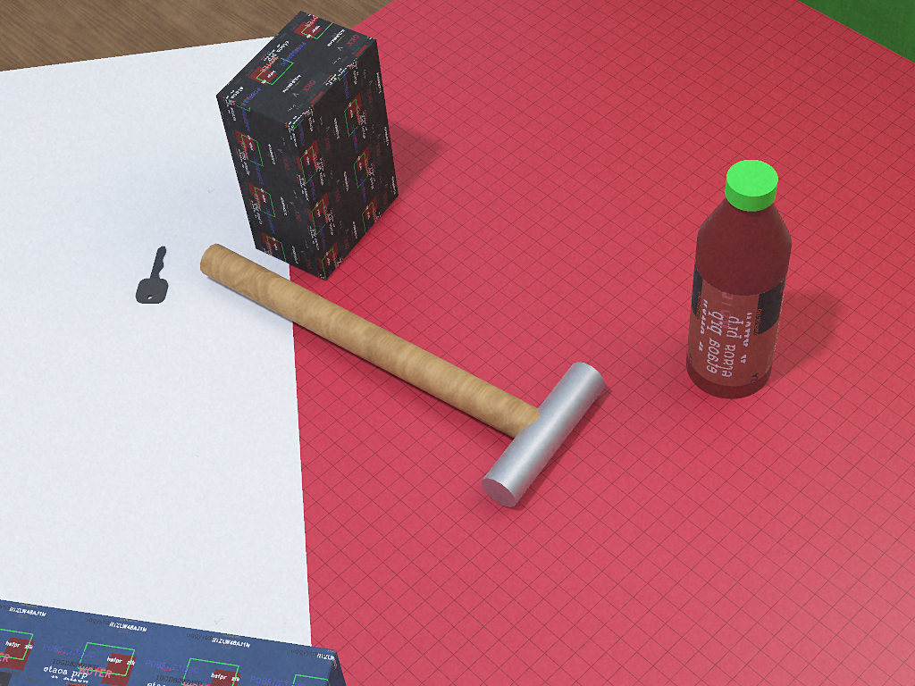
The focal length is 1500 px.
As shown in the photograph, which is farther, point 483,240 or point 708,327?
point 483,240

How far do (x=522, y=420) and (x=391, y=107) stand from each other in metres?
0.346

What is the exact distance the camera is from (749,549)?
0.949m

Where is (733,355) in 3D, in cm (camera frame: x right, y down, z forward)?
(18.0, 0.8, 98.2)

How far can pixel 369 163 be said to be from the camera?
43.06 inches

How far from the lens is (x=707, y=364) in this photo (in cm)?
100.1

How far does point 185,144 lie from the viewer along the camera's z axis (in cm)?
120.6

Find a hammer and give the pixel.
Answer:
[427, 372]

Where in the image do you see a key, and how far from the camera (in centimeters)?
(154, 282), 111.4 centimeters

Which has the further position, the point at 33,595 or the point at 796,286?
the point at 796,286

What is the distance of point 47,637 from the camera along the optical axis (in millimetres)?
765

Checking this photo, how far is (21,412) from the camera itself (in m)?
1.052

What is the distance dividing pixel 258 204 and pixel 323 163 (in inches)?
2.85

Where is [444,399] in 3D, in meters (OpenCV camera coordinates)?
(-0.009, 0.039, 1.020)

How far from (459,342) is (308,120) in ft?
0.627

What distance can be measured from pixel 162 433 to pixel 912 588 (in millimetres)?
503

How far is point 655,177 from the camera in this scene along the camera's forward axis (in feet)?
3.777

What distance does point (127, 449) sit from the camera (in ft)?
3.368

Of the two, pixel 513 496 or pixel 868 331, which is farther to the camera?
pixel 868 331
